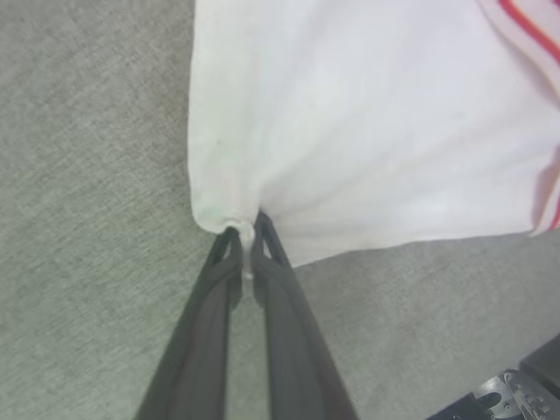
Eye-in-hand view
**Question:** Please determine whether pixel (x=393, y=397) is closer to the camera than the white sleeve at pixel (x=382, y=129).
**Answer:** no

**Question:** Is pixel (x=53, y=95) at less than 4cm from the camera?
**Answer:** no

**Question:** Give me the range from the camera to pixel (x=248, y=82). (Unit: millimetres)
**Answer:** around 87mm

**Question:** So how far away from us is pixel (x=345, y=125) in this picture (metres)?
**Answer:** around 0.09m

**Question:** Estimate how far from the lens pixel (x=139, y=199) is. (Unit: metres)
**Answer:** around 0.09m

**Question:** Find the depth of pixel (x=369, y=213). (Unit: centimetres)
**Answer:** around 10cm

